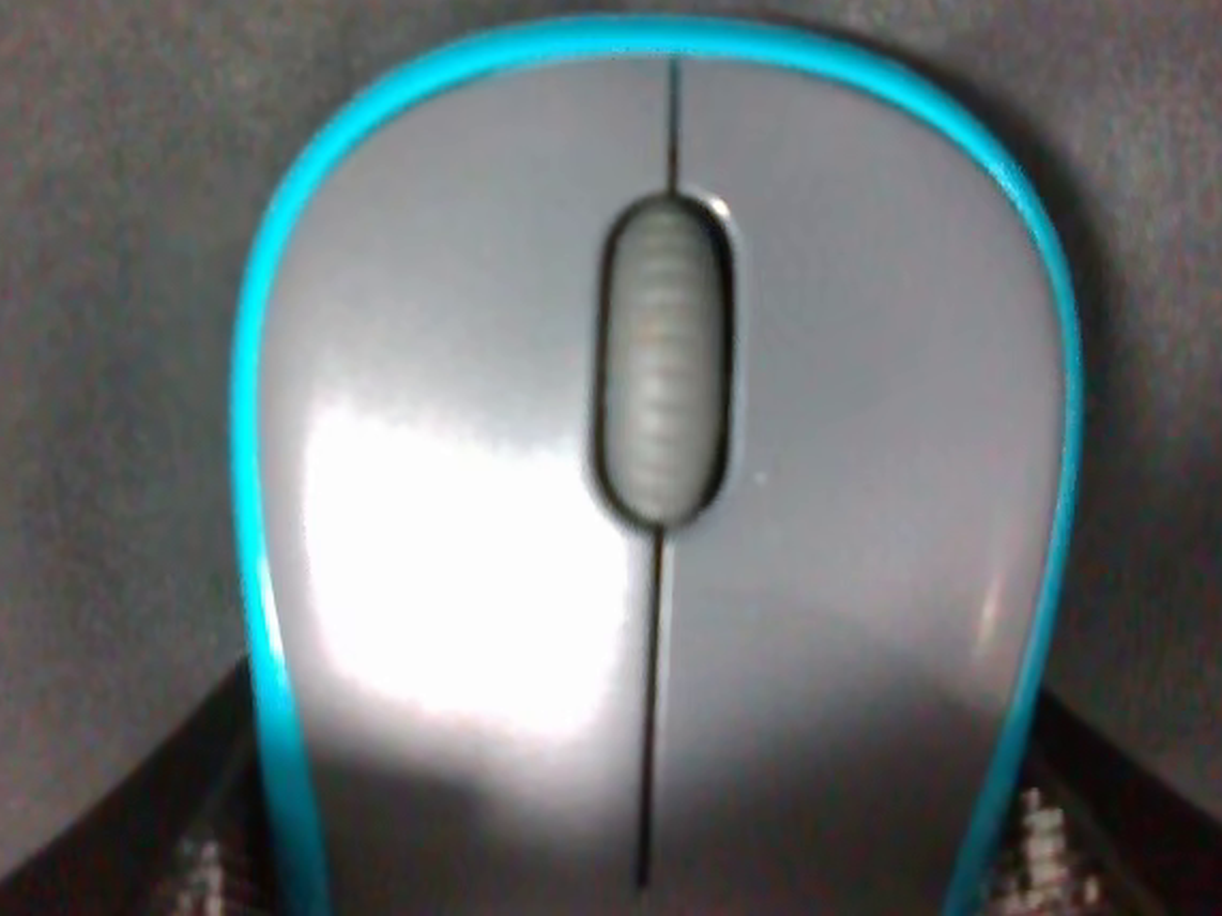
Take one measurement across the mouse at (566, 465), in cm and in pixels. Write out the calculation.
Actual size ~ 6.1 cm
Opposite edges: (232, 465), (1077, 465)
Apparent size = 1077 - 232 = 845 px
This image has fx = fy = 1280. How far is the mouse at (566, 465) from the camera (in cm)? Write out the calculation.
Depth = focal length * actual size / apparent size = 1280 * 6.1 / 845 = 9.2 cm
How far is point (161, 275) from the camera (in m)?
0.115
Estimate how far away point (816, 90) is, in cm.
9.0
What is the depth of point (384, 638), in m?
0.091
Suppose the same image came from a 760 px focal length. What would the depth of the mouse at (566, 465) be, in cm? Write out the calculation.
Depth = focal length * actual size / apparent size = 760 * 6.1 / 845 = 5.5 cm
